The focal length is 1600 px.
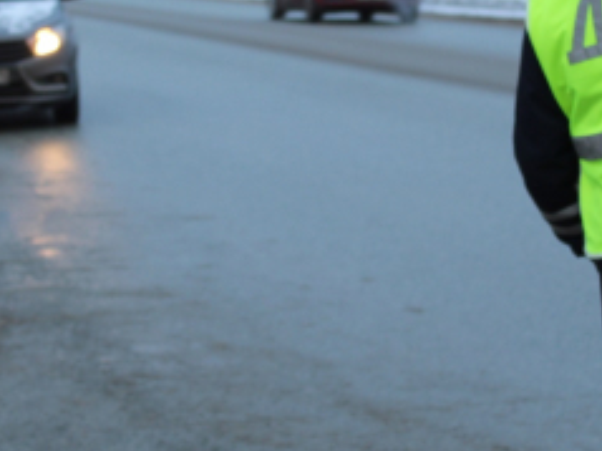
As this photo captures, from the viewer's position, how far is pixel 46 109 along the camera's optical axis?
15.3 m

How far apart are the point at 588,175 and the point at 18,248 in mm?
5653

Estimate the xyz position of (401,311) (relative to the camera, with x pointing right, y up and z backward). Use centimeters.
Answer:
(42, -36, -675)

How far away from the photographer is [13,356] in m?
6.12

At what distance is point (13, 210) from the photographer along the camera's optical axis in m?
9.51

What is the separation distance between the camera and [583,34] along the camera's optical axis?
2915mm

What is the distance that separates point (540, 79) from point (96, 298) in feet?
14.2

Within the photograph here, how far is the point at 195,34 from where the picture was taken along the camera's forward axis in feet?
82.6

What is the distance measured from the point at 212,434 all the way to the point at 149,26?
2270cm

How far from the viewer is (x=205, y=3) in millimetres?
37106

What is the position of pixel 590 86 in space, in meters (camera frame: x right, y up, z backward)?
(0.53, 0.25, -2.93)

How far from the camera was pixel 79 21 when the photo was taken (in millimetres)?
29055

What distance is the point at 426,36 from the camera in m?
22.9

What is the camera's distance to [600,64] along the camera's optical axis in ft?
9.50

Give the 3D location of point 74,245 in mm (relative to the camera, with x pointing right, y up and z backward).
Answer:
(-1184, -104, -8381)
